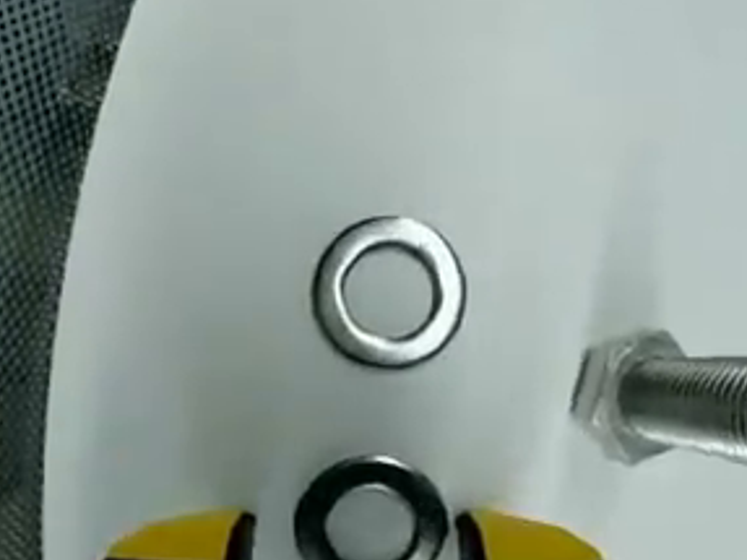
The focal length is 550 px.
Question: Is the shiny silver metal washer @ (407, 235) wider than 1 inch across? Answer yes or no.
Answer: Yes

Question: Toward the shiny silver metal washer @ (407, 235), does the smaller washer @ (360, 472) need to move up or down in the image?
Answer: Up

